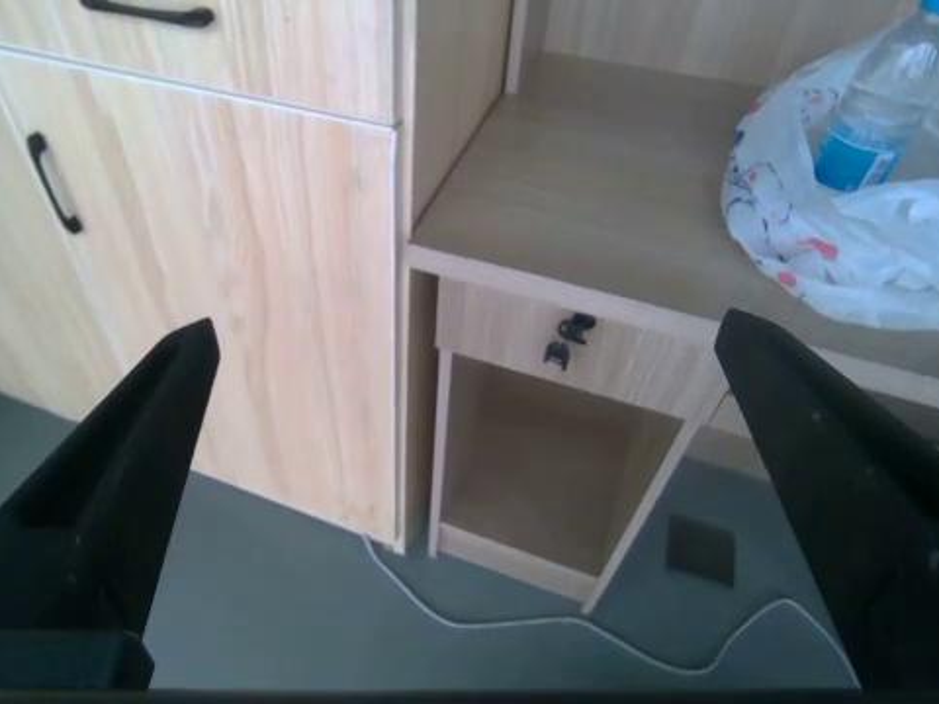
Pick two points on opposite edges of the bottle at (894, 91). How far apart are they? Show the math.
Real size ~ 6.1 cm
Endpoints: (859, 71), (928, 112)
Apparent size = sqrt((928 - 859)**2 + (112 - 71)**2) = 80 px
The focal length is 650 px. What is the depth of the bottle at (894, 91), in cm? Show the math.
Depth = focal length * real size / apparent size = 650 * 6.1 / 80 = 49.6 cm
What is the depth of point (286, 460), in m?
0.958
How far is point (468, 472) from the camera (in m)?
1.056
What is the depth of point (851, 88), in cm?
52.9
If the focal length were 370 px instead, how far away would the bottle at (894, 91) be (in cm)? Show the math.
Depth = focal length * real size / apparent size = 370 * 6.1 / 80 = 28.2 cm
